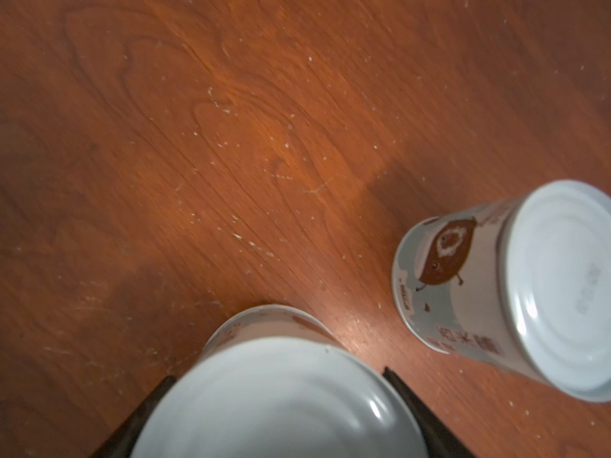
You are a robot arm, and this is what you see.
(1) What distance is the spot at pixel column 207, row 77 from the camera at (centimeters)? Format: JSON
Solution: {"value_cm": 13.9}
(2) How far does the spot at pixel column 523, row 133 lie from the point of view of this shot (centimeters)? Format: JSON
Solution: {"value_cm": 20.3}
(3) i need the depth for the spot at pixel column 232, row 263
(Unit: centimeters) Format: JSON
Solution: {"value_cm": 12.7}
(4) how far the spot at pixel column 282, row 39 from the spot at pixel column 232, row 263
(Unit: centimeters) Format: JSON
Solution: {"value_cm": 12.8}
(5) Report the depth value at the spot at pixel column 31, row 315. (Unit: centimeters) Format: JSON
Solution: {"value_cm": 9.8}
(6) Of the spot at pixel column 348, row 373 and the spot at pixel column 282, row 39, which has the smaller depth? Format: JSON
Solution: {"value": "spot at pixel column 348, row 373"}
